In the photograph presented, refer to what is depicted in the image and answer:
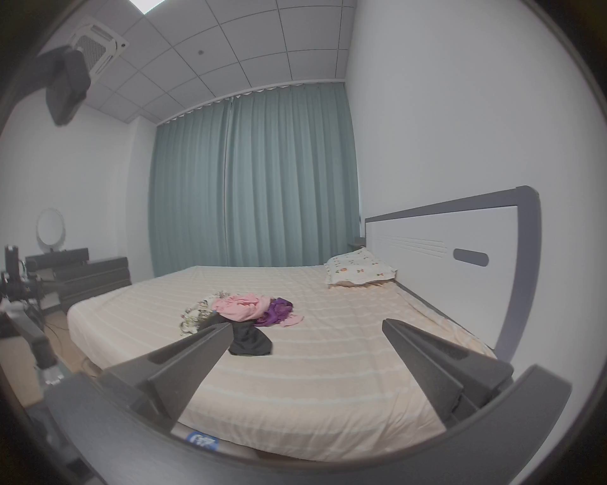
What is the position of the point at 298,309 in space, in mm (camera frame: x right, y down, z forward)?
(-19, 310, 731)

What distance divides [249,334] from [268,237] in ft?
5.171

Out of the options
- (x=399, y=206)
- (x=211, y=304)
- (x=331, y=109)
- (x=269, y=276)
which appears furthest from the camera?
(x=331, y=109)

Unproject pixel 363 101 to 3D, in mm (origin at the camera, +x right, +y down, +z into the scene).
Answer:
(609, -1430, 1276)

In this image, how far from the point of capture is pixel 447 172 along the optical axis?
0.472 m

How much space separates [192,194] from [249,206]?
0.981 m

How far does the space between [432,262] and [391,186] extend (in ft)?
2.057

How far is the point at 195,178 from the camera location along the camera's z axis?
2.036m

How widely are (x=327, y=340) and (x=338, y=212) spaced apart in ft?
5.371

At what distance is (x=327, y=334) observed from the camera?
0.532 meters

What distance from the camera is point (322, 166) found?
1.892m

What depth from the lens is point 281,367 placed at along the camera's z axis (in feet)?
1.267

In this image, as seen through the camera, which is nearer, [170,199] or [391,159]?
[391,159]

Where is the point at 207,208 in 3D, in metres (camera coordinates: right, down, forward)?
(-1.332, -0.479, 2.060)

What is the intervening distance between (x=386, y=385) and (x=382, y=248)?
1.001 m

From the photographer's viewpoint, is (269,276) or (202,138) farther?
(202,138)

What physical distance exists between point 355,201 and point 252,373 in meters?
1.918

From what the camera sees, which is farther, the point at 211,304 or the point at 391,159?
the point at 391,159

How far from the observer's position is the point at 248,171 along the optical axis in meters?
1.962

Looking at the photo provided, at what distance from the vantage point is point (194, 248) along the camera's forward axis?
2.140 meters

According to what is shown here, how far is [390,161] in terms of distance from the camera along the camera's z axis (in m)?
0.982

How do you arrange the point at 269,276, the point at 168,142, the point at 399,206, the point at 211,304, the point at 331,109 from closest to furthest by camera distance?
1. the point at 211,304
2. the point at 399,206
3. the point at 269,276
4. the point at 331,109
5. the point at 168,142

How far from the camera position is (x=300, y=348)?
0.468 meters
